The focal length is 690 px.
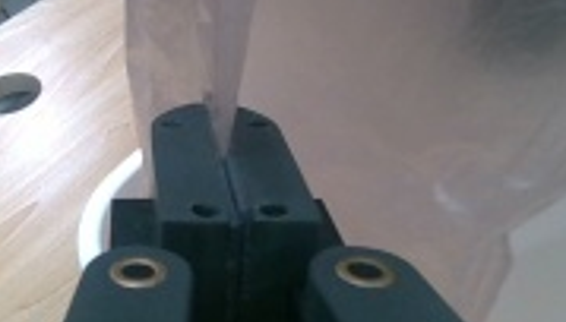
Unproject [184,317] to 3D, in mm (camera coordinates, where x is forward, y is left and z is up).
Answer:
(65, 9, -15)

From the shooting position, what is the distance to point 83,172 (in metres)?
0.409

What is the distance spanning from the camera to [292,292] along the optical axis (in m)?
0.083

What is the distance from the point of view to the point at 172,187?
8.6 cm

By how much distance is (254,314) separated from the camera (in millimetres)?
83

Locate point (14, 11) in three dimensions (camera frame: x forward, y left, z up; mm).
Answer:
(1681, 698, 392)

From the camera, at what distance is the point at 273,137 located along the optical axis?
0.103 meters

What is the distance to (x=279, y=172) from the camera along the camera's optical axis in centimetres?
9.2

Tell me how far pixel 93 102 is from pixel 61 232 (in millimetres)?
119

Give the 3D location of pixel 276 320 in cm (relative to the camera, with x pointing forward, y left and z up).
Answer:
(8.4, 0.1, -1.9)

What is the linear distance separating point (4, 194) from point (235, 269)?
1.152 feet

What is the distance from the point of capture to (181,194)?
0.085 metres

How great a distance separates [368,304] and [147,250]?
2.3 cm

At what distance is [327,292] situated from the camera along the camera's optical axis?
0.233ft

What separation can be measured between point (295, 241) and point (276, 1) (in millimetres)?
56

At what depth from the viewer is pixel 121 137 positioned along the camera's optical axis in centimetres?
43.4
